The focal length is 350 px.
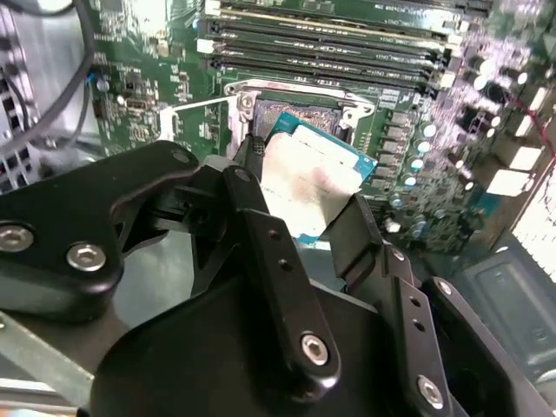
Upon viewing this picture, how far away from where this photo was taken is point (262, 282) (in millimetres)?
74

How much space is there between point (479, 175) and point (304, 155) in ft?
0.57

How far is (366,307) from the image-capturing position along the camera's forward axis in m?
0.10

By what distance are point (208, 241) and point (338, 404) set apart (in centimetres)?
6.7

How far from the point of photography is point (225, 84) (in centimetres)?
23.2

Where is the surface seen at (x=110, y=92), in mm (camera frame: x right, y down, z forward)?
(-115, -79, 237)

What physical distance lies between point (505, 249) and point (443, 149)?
0.275 ft

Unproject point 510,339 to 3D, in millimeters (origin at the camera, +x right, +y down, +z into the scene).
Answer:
(138, 79, 201)

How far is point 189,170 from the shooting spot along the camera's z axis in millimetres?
104

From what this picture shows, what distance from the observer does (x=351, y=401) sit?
6.6cm

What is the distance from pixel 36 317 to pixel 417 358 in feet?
0.25

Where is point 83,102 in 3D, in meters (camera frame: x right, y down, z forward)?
(-0.145, -0.078, 0.256)

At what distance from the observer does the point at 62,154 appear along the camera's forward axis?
0.28 meters

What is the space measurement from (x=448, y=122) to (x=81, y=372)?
255 mm

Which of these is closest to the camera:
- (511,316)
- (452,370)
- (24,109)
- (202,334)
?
(202,334)

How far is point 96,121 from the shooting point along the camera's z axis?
0.820 feet

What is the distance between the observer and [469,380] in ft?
0.31

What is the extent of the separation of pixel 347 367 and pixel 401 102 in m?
0.20

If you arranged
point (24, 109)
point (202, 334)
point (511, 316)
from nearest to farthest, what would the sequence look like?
1. point (202, 334)
2. point (511, 316)
3. point (24, 109)

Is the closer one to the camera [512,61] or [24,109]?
[512,61]

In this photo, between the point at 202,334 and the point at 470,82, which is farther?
the point at 470,82

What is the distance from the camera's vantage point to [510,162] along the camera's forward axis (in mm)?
227

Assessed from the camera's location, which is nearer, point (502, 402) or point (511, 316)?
point (502, 402)
